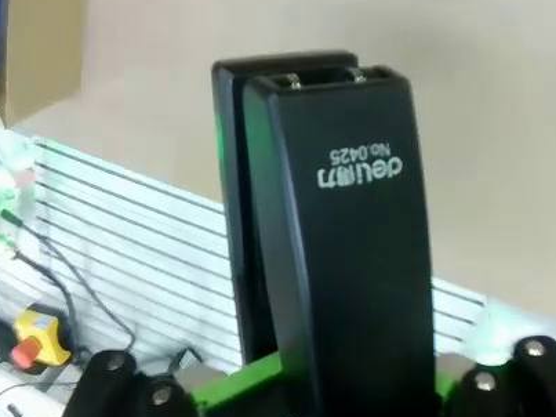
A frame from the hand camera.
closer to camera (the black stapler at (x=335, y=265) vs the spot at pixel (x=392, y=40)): The black stapler at (x=335, y=265)
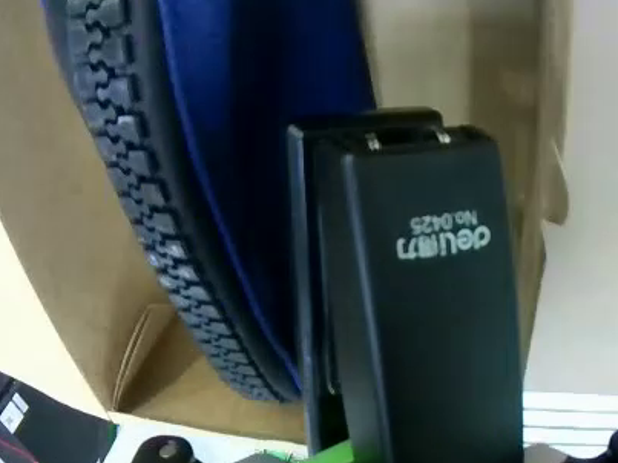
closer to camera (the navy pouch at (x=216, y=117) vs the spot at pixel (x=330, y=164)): The spot at pixel (x=330, y=164)
